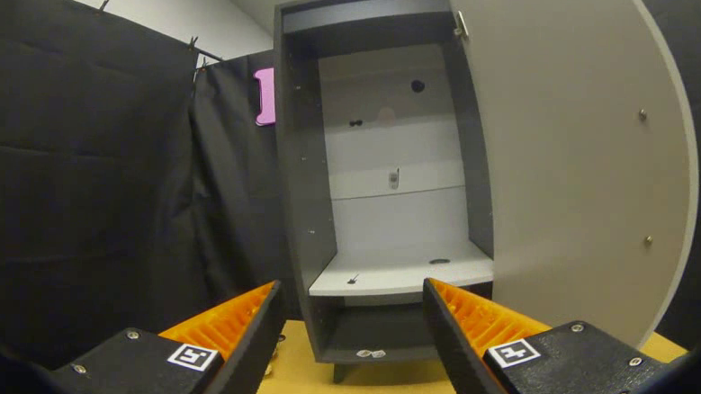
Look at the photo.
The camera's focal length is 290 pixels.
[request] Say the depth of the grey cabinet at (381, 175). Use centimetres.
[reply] The grey cabinet at (381, 175) sits about 74.0 centimetres away.
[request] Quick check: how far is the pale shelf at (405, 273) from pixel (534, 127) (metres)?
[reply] Best guess: 0.383 metres.
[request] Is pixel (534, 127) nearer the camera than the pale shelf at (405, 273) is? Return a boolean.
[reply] true
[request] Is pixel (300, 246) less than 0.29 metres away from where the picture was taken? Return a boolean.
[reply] false
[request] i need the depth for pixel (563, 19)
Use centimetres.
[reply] Approximately 16.7 centimetres.
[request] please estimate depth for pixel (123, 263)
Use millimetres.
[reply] 766 millimetres.
